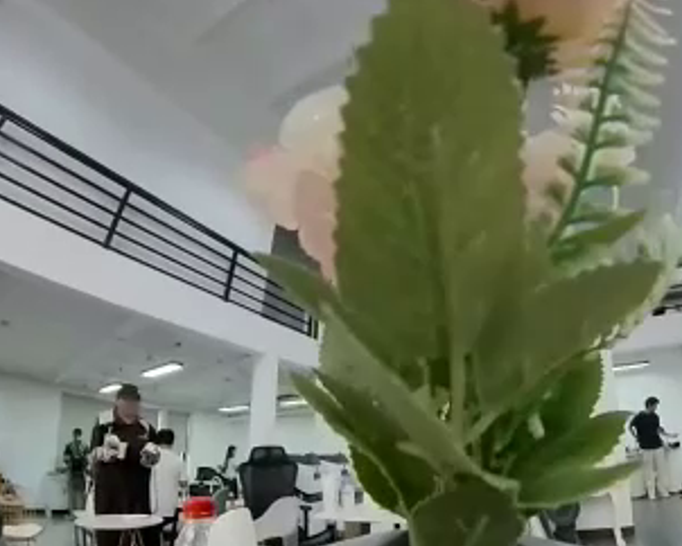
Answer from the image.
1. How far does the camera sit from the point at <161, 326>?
~401.4 centimeters
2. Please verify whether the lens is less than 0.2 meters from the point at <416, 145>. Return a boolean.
true
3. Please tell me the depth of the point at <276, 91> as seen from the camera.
~523.4 centimeters
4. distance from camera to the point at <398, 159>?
~8.2 centimeters
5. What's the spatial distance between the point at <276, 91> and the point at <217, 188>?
~161.8 centimeters
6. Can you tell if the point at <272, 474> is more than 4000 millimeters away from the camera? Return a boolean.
false
